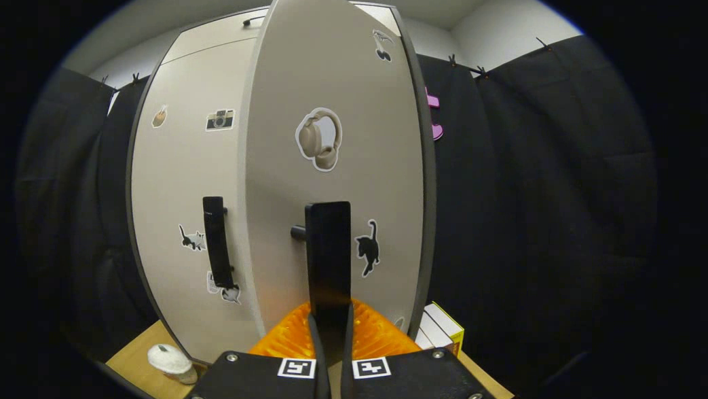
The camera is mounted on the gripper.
[request] Could you figure out which of the spot at pixel (415, 90) and the spot at pixel (435, 144) is farther away?
[reply] The spot at pixel (435, 144)
[request] Can you tell how far the spot at pixel (447, 267) is from the camera in cm? Round it. Don't use digits.
[reply] Thirty-six centimetres
[request] Am I right that the spot at pixel (396, 286) is closer to the camera than the spot at pixel (499, 141), or not?
[reply] Yes
[request] Looking at this photo, is the spot at pixel (418, 226) or the spot at pixel (504, 206) farther from where the picture was taken?
[reply] The spot at pixel (504, 206)
[request] Estimate, in the real 3D scene, the distance from the spot at pixel (435, 144) to the spot at pixel (418, 226). Give it in cm. Round it. Don't use digits.
[reply] Twenty-seven centimetres
